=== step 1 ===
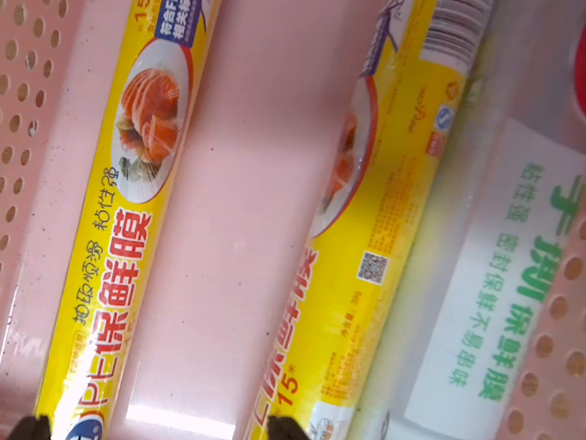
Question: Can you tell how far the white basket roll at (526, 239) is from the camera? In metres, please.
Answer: 0.184 meters from the camera.

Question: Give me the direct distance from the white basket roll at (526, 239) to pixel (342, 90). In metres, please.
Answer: approx 0.095 meters

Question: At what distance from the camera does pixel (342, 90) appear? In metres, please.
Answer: About 0.222 meters from the camera.

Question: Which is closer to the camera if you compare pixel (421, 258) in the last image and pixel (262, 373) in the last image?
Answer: Pretty sure it's pixel (421, 258) in the last image.

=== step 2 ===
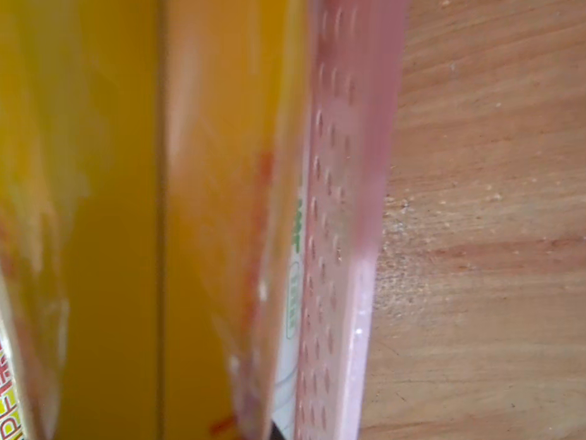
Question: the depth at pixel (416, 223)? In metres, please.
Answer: 0.214 meters, roughly.

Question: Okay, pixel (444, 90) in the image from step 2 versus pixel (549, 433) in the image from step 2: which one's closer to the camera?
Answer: Pretty sure it's pixel (444, 90) in the image from step 2.

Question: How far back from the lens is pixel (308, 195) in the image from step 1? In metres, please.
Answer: Pixel (308, 195) in the image from step 1 sits about 0.224 meters away.

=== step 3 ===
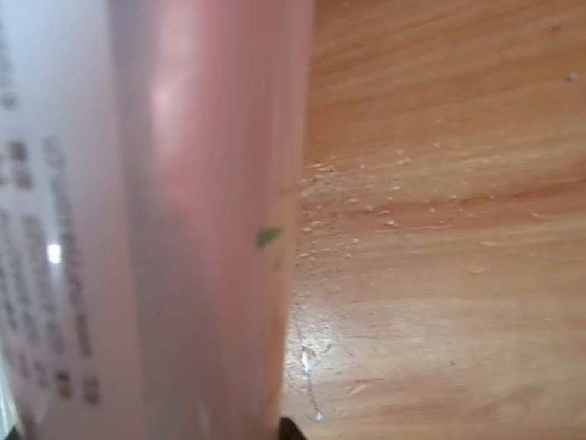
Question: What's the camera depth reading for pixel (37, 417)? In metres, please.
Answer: 0.055 meters.

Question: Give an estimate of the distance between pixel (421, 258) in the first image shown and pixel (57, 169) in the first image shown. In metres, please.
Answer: That's roughly 0.186 meters.

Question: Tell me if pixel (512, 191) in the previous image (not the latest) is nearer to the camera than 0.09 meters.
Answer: No

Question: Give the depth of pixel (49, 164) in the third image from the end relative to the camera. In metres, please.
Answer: 0.216 meters or so.

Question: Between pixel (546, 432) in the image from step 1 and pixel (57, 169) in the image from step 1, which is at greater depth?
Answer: Pixel (57, 169) in the image from step 1, I'd say.

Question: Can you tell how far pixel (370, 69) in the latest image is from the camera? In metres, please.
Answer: Its depth is about 0.229 meters.

